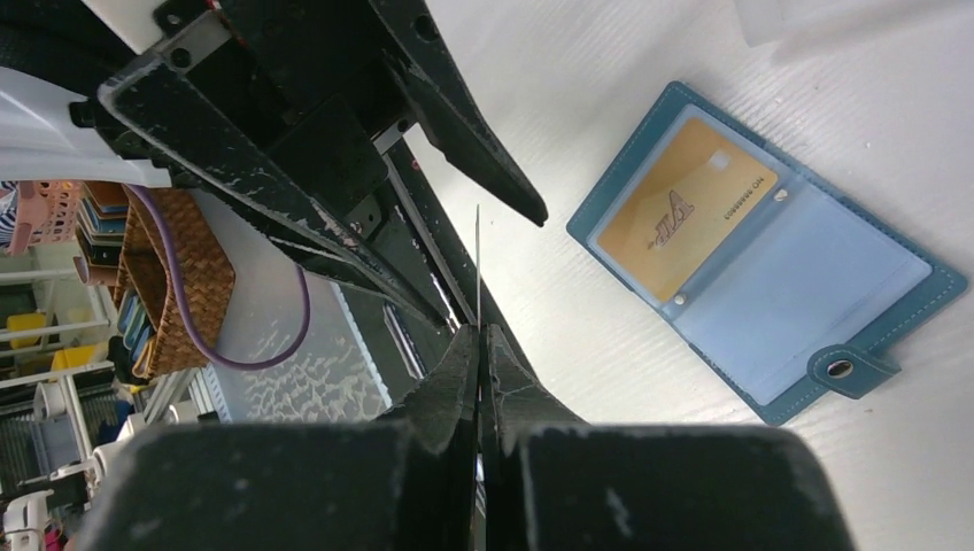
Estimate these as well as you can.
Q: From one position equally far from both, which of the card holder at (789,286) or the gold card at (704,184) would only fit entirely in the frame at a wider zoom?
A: The card holder.
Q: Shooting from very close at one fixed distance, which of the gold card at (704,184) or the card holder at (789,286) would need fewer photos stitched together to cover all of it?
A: The gold card.
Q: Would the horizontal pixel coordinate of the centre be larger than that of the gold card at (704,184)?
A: No.
